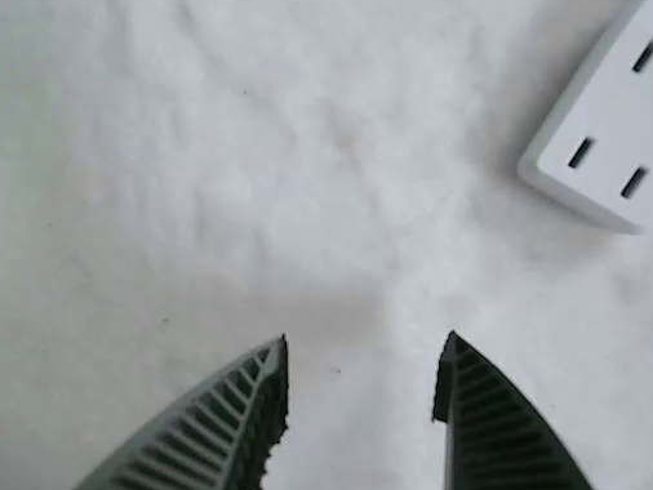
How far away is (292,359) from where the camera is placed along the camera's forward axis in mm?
138

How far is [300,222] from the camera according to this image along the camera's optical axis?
0.134m

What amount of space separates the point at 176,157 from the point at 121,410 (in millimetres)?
64

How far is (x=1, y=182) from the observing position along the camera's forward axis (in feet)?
0.471

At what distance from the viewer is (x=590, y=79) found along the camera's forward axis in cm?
11.8

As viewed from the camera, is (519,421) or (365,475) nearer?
(519,421)

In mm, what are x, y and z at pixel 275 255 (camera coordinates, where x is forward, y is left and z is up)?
(136, 12, -3)

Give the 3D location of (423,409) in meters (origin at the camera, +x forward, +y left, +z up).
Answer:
(0.136, -0.022, -0.038)

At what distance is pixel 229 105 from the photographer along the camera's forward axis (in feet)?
0.439

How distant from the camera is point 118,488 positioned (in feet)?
0.277

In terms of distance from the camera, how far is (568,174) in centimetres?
12.0

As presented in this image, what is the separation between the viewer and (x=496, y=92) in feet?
0.411

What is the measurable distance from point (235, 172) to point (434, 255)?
0.049 meters

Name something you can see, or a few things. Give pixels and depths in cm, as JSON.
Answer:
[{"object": "white rectangular outlet block", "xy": [643, 93], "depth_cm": 11.9}, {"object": "white table cover", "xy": [164, 132], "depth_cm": 13.7}]

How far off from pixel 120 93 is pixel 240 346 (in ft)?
0.217

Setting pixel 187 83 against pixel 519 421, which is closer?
pixel 519 421

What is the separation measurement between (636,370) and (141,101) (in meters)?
0.126
